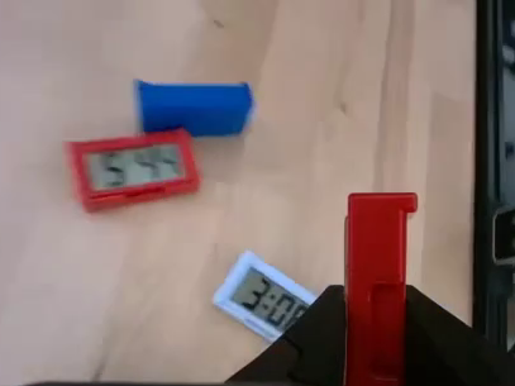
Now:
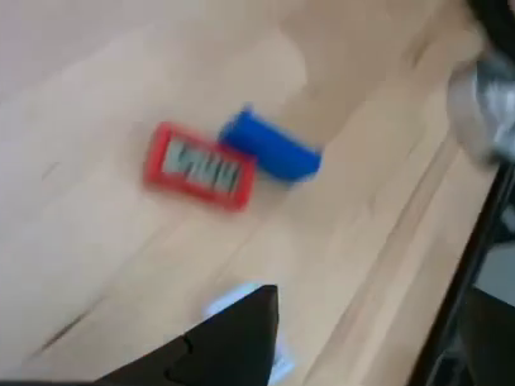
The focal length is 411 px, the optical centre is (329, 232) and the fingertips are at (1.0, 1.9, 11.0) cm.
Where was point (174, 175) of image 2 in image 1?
[109, 189]
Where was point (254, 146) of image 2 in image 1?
[173, 117]
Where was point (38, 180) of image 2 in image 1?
out of view
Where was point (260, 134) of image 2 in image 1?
[171, 102]
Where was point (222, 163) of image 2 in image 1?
[153, 151]
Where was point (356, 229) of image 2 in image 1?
[338, 139]
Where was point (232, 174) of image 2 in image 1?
[169, 155]
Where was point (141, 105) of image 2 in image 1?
[41, 137]
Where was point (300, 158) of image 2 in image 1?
[230, 102]
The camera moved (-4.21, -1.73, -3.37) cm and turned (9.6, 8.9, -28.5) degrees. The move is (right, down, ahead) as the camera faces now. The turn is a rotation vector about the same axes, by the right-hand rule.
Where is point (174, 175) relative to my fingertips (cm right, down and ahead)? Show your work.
In image 1: (109, 189)
Lens distortion: small
Without the rotation = (109, 189) rotated by (-9.6, -8.9, 28.5) degrees = (64, 132)
Parallax in x = 64 - 174 = -110 px
Pixels from centre = 64 - 329 = -265 px
Depth = (focal length · move right - pixels from centre · move ahead) / parallax = (411 · (-4.21) - (-265) · (-3.37)) / (-110) = (-1730.31 - 893.05) / (-110) = -2623.36 / (-110) = 23.8 cm
Right of the camera = (x - centre x) · depth / focal length = (174 - 329) · 23.8 / 411 = -9.0 cm
Down from the camera = (y - centre y) · depth / focal length = (175 - 232) · 23.8 / 411 = -3.3 cm
From the fingertips = (right, down, depth) - fingertips = (-9.0, -3.3, 23.8) - (1.0, 1.9, 11.0) = (-10.0, -5.2, 12.8) cm
Between the fingers? no
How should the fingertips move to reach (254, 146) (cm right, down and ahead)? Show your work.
In image 1: (173, 117)
Lens distortion: small
Without the rotation = (173, 117) rotated by (-9.6, -8.9, 28.5) degrees = (167, 105)
Parallax in x = 167 - 254 = -87 px
Pixels from centre = 167 - 329 = -162 px
Depth = (focal length · move right - pixels from centre · move ahead) / parallax = (411 · (-4.21) - (-162) · (-3.37)) / (-87) = (-1730.31 - 545.94) / (-87) = -2276.25 / (-87) = 26.2 cm
Right of the camera = (x - centre x) · depth / focal length = (254 - 329) · 26.2 / 411 = -4.8 cm
Down from the camera = (y - centre y) · depth / focal length = (146 - 232) · 26.2 / 411 = -5.5 cm
From the fingertips = (right, down, depth) - fingertips = (-4.8, -5.5, 26.2) - (1.0, 1.9, 11.0) = (-5.8, -7.4, 15.2) cm
Between the fingers? no
